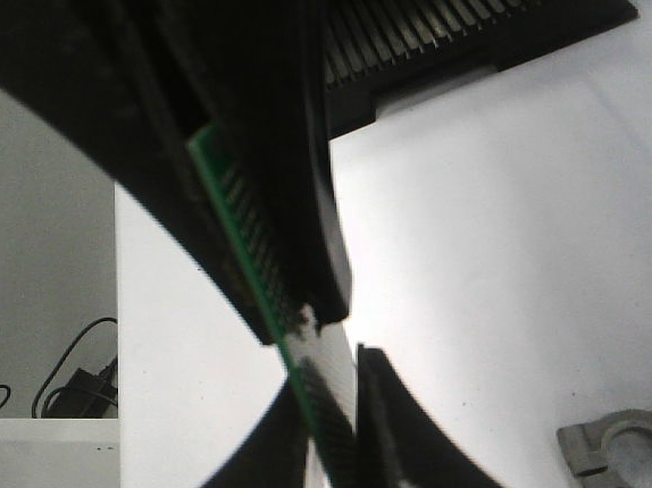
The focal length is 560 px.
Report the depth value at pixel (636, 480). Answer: 22.6 centimeters
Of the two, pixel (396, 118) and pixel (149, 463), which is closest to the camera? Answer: pixel (149, 463)
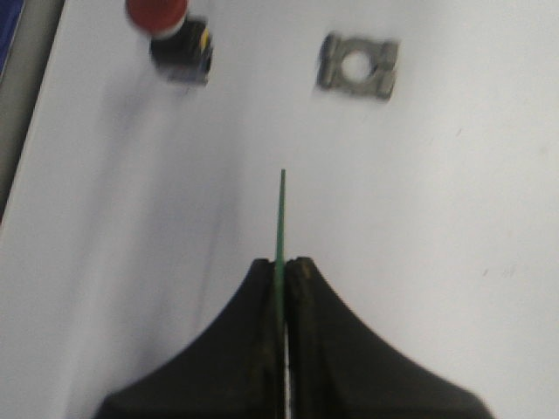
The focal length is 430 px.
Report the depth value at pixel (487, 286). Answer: 28.0 centimeters
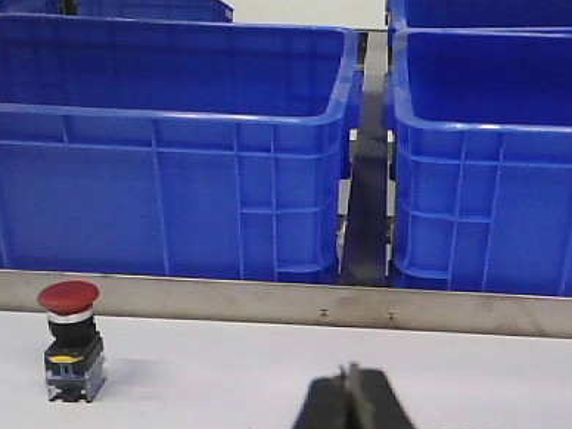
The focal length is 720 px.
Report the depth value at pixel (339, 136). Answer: 57.1 centimeters
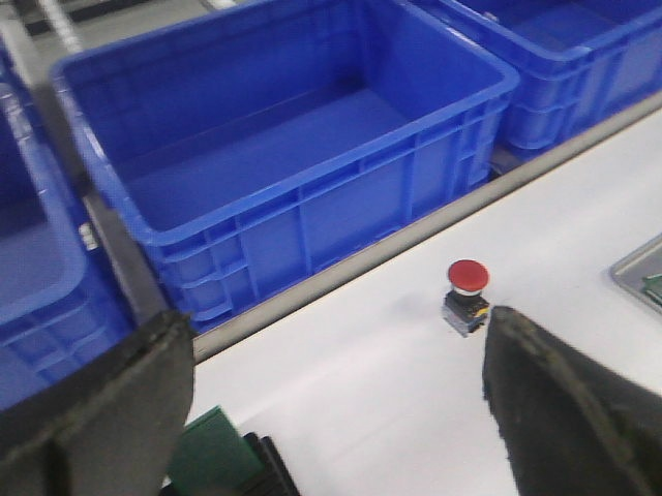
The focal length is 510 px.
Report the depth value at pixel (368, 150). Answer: 47.4 centimeters
